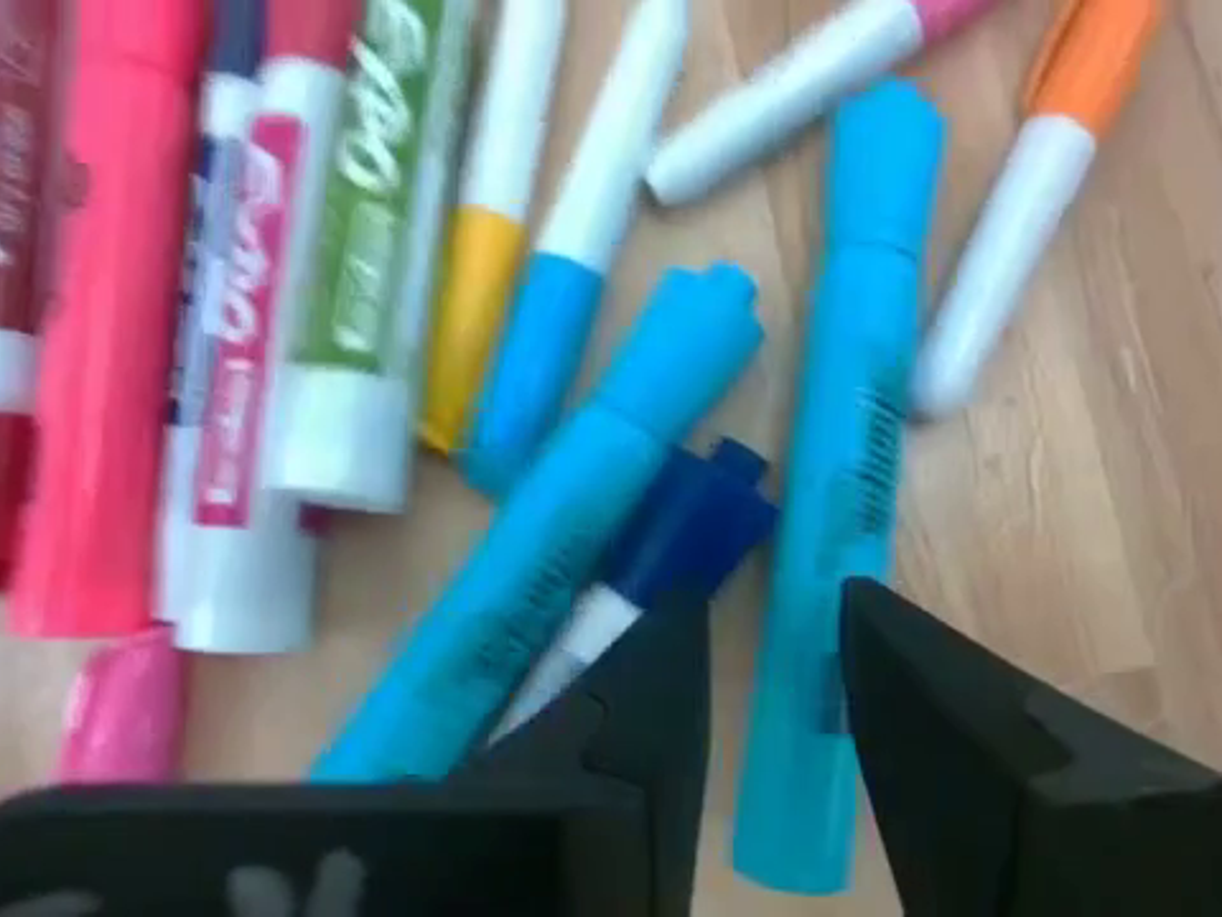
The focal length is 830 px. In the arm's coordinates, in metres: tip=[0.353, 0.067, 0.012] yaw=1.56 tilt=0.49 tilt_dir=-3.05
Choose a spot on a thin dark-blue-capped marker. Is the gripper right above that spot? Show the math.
Thin dark-blue-capped marker: pixel (693, 531)
Where the gripper would land: (773, 602)
Error right in the picture: about -0.011 m
Error up in the picture: about 0.011 m
Picture right, in the arm's axes = (cos(yaw), sin(yaw)) = (cos(1.56), sin(1.56)) = (0.011, 1.000)
Picture up, in the arm's axes = (-sin(yaw), cos(yaw)) = (-1.000, 0.011)
Move = error right * picture right + error up * picture up = -0.011 * (0.011, 1.000) + 0.011 * (-1.000, 0.011) = (-0.011, -0.011) m
Goal = tip + move = (0.353, 0.067) + (-0.011, -0.011) = (0.342, 0.056) m
Distance to move = sqrt((-0.011)^2 + (-0.011)^2) = 0.016 m
Lined up (within 0.02 m)? 0.016 < 0.02, so yes
